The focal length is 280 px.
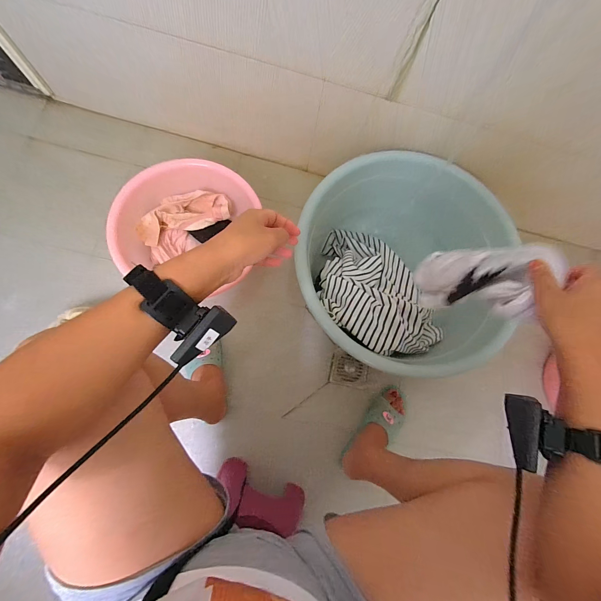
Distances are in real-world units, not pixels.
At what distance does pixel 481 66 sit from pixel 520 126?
204 mm

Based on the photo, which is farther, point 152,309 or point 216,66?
point 216,66

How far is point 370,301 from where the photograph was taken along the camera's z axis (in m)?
0.623

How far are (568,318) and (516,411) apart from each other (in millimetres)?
121

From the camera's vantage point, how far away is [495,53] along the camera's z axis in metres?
0.482

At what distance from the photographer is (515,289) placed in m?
0.370

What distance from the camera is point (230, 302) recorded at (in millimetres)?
783

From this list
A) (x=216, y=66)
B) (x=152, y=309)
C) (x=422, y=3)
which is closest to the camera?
(x=152, y=309)

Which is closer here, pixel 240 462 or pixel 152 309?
pixel 152 309

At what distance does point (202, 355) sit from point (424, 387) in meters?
0.571

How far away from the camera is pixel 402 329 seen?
606mm

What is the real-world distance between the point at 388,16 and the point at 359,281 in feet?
1.569

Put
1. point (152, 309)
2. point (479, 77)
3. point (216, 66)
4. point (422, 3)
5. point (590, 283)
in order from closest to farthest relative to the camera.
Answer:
1. point (152, 309)
2. point (590, 283)
3. point (422, 3)
4. point (479, 77)
5. point (216, 66)

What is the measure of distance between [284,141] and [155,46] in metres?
0.350

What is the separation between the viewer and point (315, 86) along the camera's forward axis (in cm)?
61.9

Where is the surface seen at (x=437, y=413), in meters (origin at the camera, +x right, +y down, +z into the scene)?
(0.350, 0.289, 0.710)

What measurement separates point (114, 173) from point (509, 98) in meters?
1.065

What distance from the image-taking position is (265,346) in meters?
0.780

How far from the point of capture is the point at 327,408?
2.428ft

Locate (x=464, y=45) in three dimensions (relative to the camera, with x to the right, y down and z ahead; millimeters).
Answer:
(285, -443, 483)

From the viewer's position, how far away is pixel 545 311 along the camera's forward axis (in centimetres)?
32.4

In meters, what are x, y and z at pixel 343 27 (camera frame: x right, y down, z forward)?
(0.078, -0.503, 0.513)

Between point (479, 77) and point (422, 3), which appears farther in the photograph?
point (479, 77)
